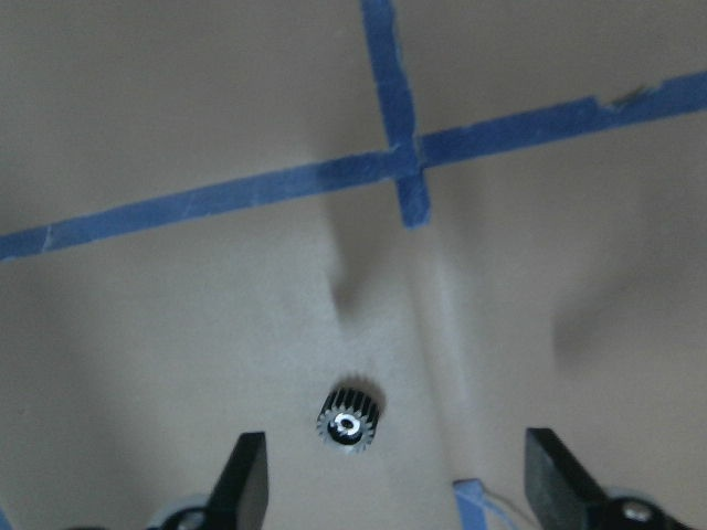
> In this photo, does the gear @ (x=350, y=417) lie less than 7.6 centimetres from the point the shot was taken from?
no
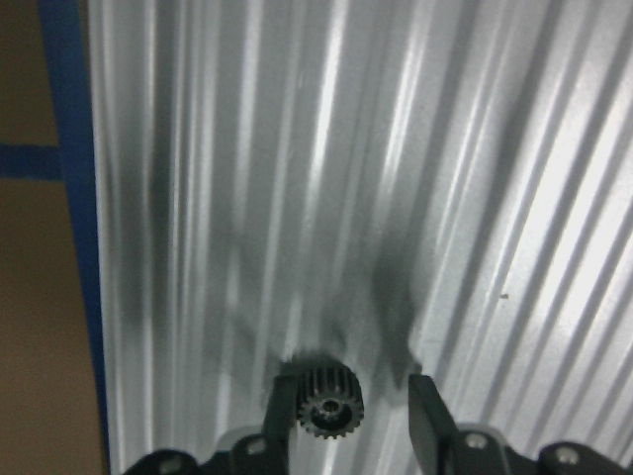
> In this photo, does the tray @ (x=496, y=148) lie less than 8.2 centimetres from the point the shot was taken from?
no
